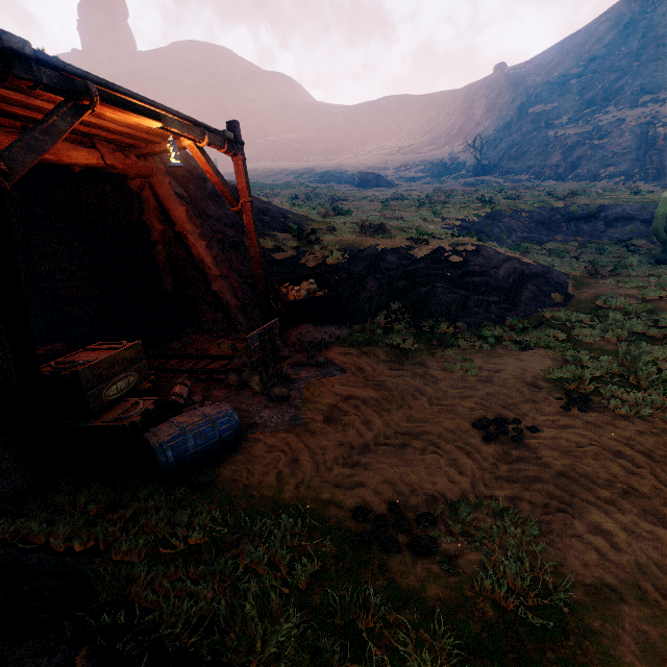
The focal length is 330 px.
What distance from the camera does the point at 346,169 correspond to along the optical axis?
65.9 m

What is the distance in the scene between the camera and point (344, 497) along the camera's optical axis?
360 cm

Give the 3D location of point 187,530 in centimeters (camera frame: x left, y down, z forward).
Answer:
(138, 186, 313)

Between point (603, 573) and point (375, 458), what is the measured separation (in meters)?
2.30

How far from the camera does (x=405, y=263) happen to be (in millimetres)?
9750

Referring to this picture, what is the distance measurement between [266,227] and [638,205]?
23846mm

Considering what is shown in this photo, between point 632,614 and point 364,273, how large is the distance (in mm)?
8207

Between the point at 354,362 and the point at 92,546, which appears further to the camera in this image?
the point at 354,362

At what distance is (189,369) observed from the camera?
6.23 meters

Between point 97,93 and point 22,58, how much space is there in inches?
30.2

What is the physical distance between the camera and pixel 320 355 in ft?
22.7

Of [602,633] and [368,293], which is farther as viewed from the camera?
[368,293]

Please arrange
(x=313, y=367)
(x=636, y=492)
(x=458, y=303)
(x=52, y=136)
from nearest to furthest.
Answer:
(x=636, y=492)
(x=52, y=136)
(x=313, y=367)
(x=458, y=303)

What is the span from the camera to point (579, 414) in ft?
16.0

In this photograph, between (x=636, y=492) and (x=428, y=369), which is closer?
(x=636, y=492)

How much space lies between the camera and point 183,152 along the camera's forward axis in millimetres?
10914

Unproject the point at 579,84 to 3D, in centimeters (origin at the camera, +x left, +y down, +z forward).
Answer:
(-4169, -4204, 5641)

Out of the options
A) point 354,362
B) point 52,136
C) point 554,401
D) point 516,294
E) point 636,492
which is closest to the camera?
point 636,492

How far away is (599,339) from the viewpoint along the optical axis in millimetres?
7570

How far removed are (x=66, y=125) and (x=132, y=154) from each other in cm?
372

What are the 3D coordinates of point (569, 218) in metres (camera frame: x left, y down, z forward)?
(-15.00, -7.32, 21.19)

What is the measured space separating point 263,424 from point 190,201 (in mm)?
7195

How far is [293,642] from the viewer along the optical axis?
2.12m
